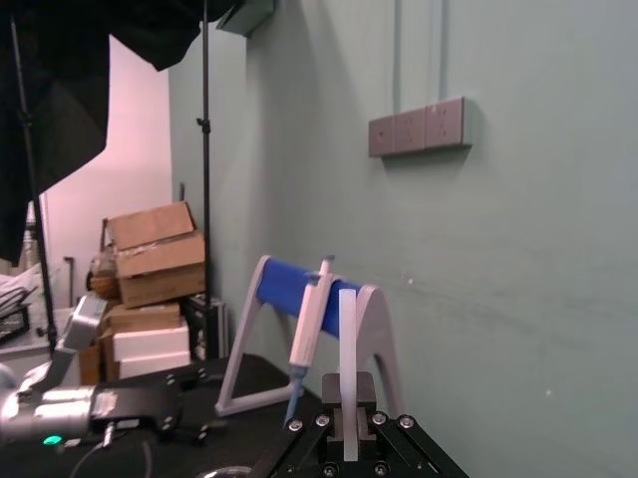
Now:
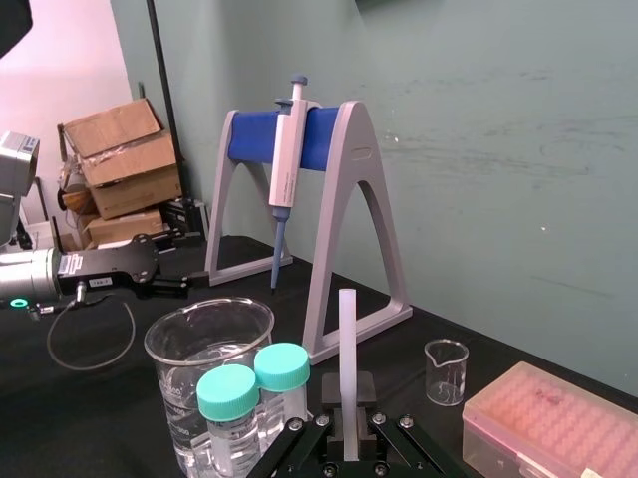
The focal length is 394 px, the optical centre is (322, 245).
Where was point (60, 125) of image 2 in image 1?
[105, 220]
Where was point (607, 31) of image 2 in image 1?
[598, 228]
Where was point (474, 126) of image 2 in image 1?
[482, 284]
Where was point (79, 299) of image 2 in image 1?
[106, 442]
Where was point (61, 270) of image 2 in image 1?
[95, 410]
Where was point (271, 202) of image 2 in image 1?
[292, 360]
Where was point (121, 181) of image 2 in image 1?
[149, 274]
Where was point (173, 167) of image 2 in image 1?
[200, 265]
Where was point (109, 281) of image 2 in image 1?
[135, 422]
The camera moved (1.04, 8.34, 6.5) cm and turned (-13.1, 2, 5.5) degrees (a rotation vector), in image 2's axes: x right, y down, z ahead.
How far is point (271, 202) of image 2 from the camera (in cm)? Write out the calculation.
Same point in image 1: (292, 360)
Lens distortion: small
With the camera's turn undone = (292, 360) rotated by (13.1, -2, -5.5) degrees = (286, 270)
Parallax in y = 270 - 202 = 68 px
Pixels from centre = 270 - 245 = 25 px
Depth = (focal length * move down - pixels from centre * move ahead) / parallax = (394 * 8.34 - 25 * 6.5) / 68 = (3285.96 - 162.5) / 68 = 3123.46 / 68 = 45.9 cm
